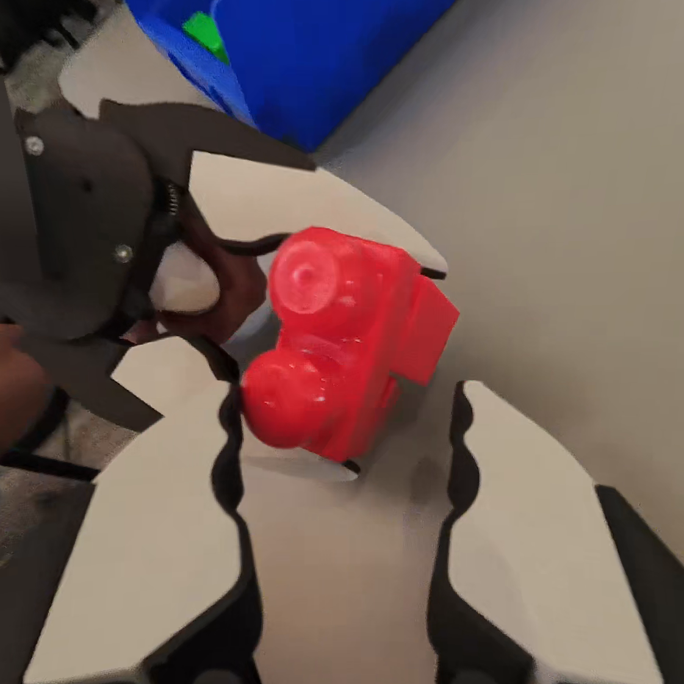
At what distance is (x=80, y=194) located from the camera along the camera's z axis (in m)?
0.17

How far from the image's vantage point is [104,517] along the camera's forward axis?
80mm

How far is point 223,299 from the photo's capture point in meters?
0.22

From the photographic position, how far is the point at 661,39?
0.26 meters

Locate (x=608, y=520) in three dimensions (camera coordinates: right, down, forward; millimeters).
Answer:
(45, 31, 78)

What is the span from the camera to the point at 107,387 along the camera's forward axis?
0.17 meters

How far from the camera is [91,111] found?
1.765 feet

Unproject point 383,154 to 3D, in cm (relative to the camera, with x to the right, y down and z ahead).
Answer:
(2.5, -10.7, 32.0)

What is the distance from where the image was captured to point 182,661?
5.9cm

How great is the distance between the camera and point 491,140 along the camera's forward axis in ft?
0.94

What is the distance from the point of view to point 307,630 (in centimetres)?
20.5

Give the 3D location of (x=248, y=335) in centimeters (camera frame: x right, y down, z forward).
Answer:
(-5.7, 0.0, 30.5)
